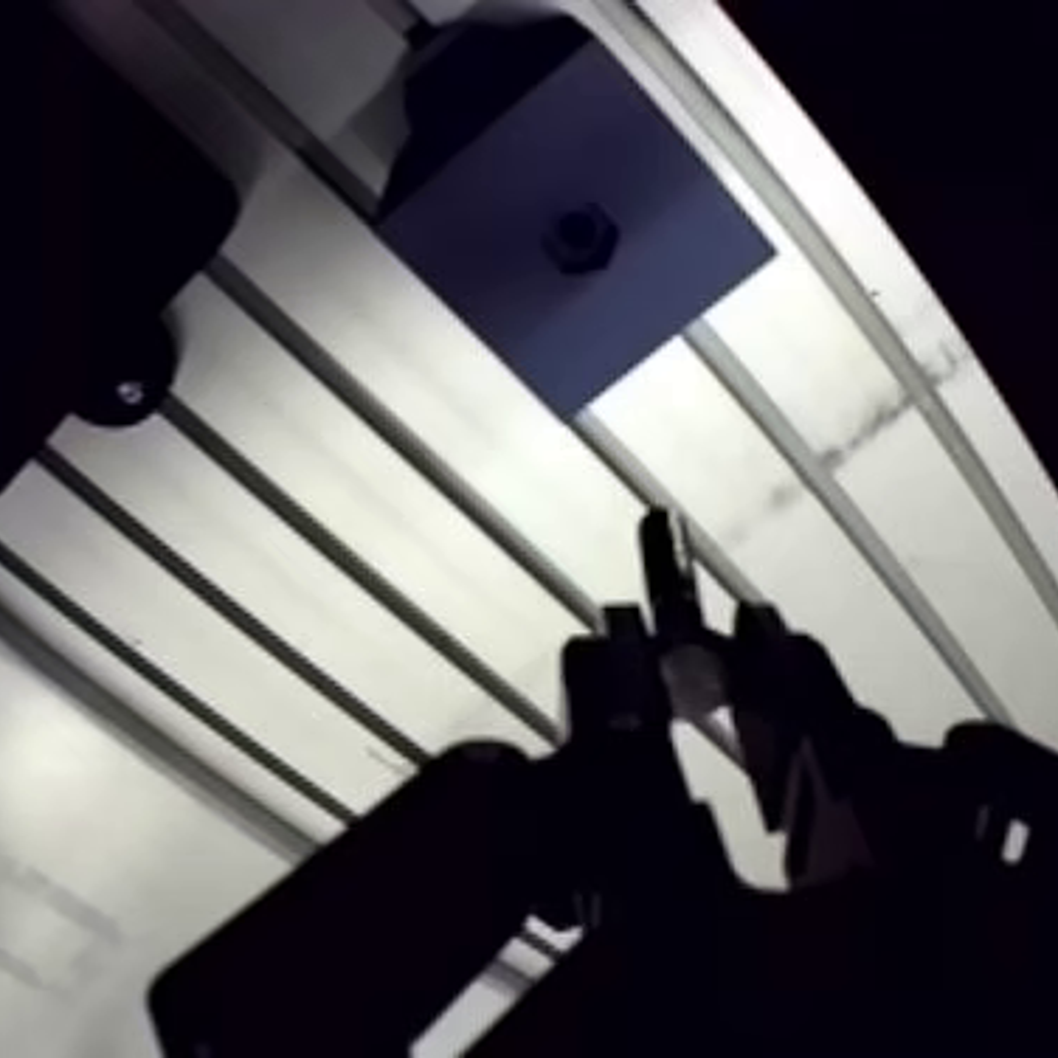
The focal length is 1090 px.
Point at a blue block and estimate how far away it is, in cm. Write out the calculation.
Pixel: (676, 279)
Endpoints: (437, 297), (654, 104)
Size in the image = sqrt((654 - 437)^2 + (297 - 104)^2) = 290 px
True size: about 7.3 cm
Depth = focal length * true size / size in the image = 1090 * 7.3 / 290 = 27.4 cm
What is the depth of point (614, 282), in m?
0.27
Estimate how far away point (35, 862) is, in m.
0.47
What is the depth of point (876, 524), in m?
0.39
